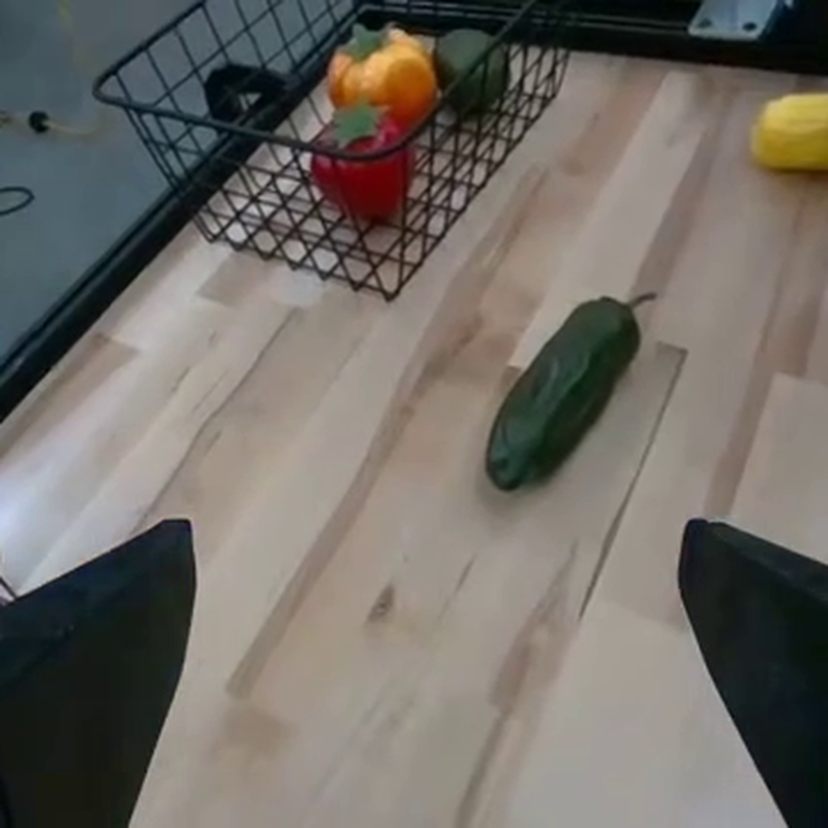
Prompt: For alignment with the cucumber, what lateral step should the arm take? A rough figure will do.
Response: Right 82 millimetres.

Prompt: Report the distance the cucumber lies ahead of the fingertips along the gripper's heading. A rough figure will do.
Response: Around 252 millimetres.

